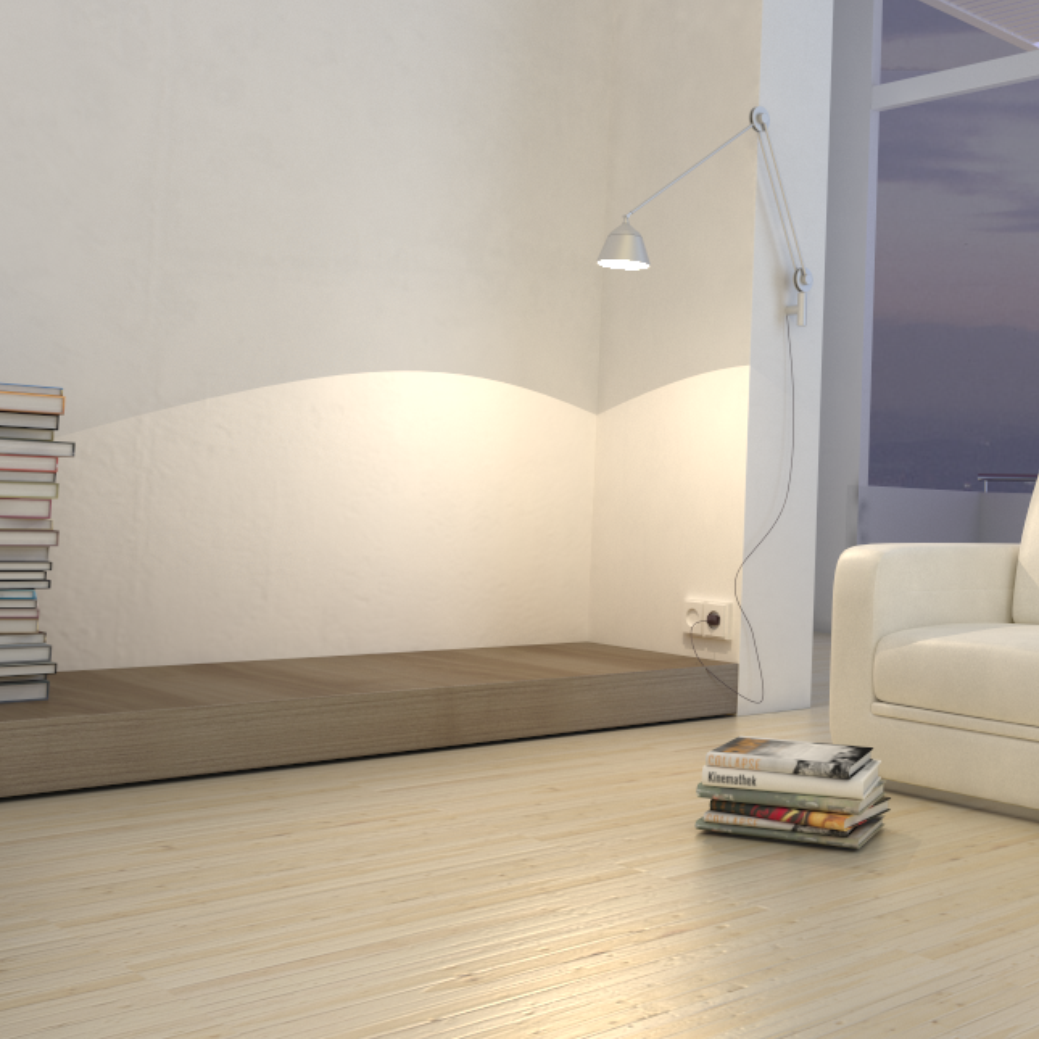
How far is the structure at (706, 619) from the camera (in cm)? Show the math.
Edges: (684, 619), (733, 619)
Real size ≈ 15.3 cm
Size in pixels = 733 − 684 = 49 px
Focal length ≈ 1430 px
Distance from the camera = focal length × real size / size in pixels = 1430 × 15.3 / 49 = 446.5 cm
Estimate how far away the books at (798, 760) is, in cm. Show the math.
Edges: (710, 751), (867, 763)
Real size ≈ 31.9 cm
Size in pixels = √((867 − 710)² + (763 − 751)²) = 157 px
Distance from the camera = focal length × real size / size in pixels = 1430 × 31.9 / 157 = 290.6 cm
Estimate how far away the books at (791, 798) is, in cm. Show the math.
Edges: (699, 796), (884, 794)
Real size ≈ 37.4 cm
Size in pixels = √((884 − 699)² + (796 − 794)²) = 185 px
Distance from the camera = focal length × real size / size in pixels = 1430 × 37.4 / 185 = 289.1 cm
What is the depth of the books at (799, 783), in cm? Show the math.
Edges: (702, 782), (879, 776)
Real size ≈ 35.9 cm
Size in pixels = √((879 − 702)² + (782 − 776)²) = 177 px
Distance from the camera = focal length × real size / size in pixels = 1430 × 35.9 / 177 = 290.0 cm
